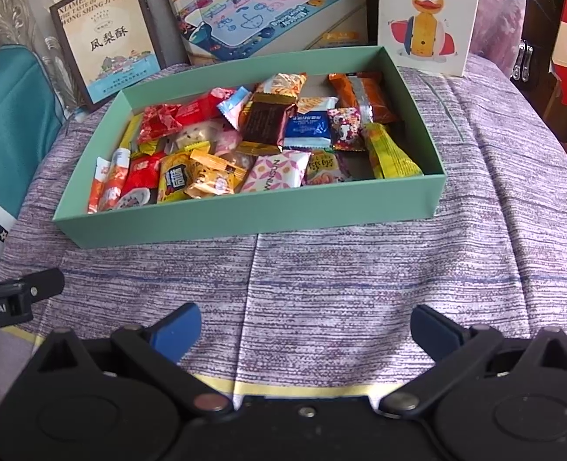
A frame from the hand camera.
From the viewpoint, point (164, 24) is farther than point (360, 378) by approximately 250 millimetres.
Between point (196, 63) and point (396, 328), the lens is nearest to point (396, 328).
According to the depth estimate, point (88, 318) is 275 millimetres from the camera.
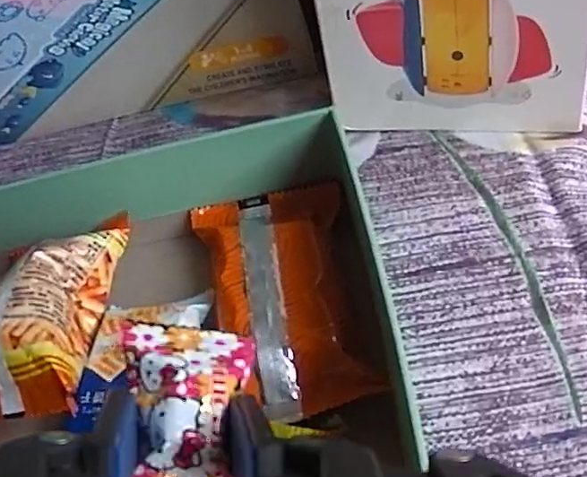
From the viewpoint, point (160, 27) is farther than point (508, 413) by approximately 136 millimetres.
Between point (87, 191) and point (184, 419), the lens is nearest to point (184, 419).
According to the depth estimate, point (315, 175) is 306 millimetres from the camera.
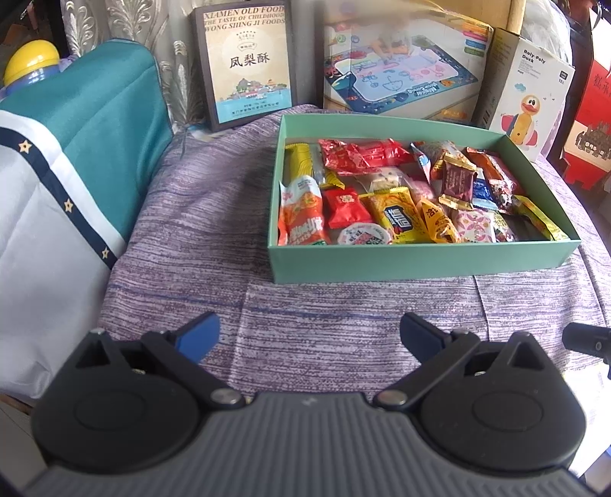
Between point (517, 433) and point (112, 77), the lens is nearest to point (517, 433).
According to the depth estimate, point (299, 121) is 378 millimetres from the camera.
